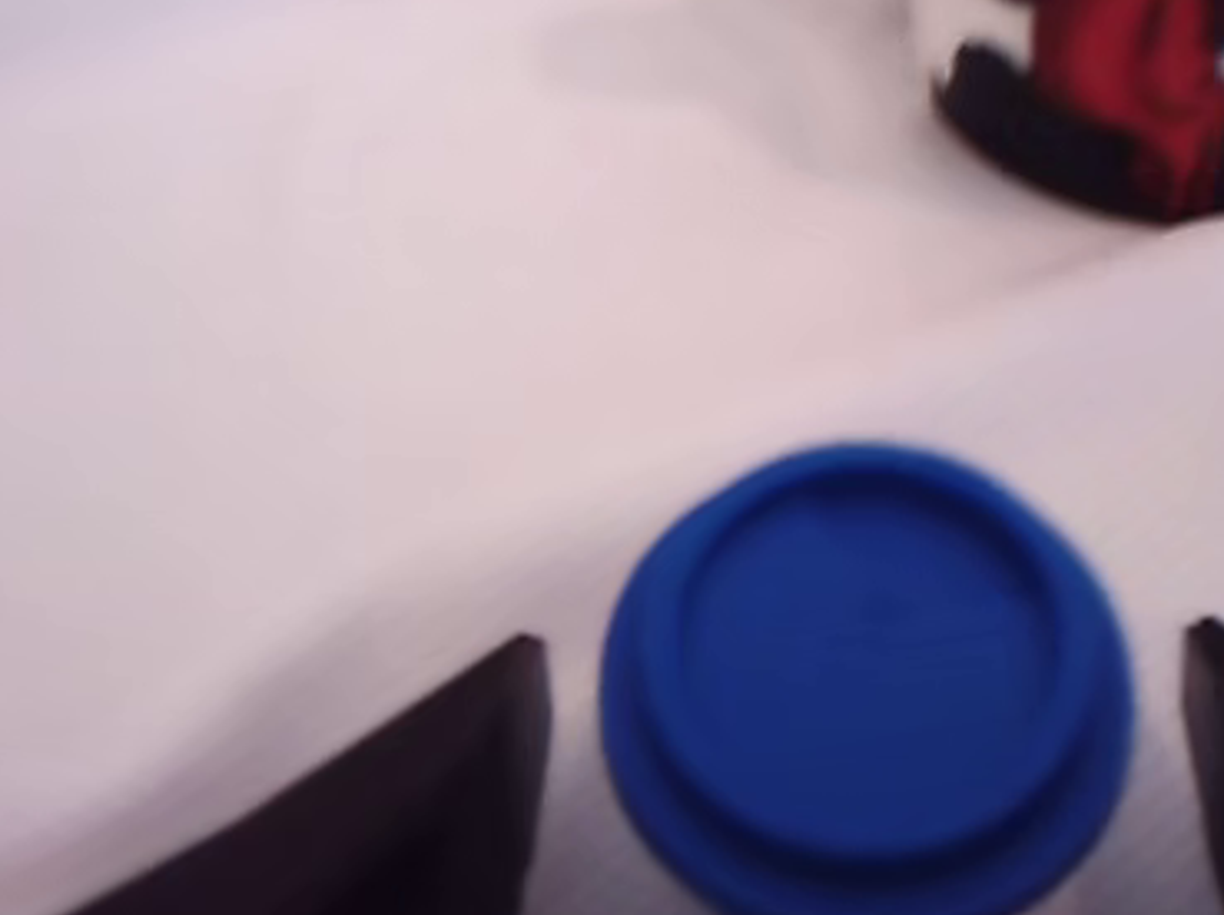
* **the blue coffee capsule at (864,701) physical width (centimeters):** 3.5
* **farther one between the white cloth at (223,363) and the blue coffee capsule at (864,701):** white cloth
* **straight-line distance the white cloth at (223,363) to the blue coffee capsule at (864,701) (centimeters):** 9.7
